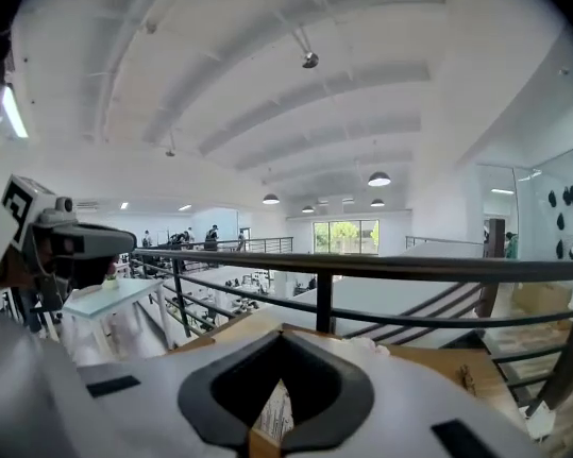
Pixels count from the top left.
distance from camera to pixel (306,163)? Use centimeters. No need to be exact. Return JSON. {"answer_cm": 527}
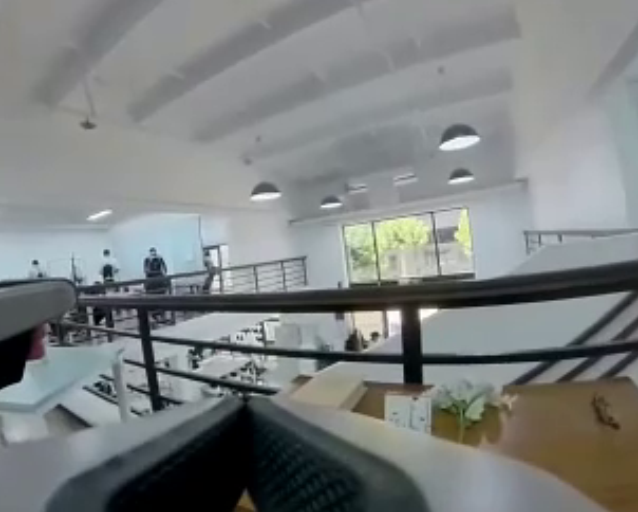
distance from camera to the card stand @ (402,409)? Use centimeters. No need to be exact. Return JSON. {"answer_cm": 60}
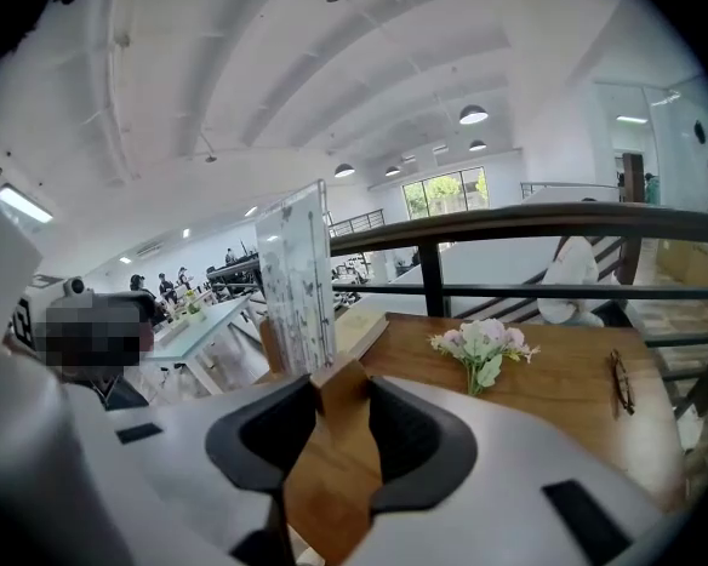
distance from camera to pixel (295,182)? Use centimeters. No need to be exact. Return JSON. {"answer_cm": 454}
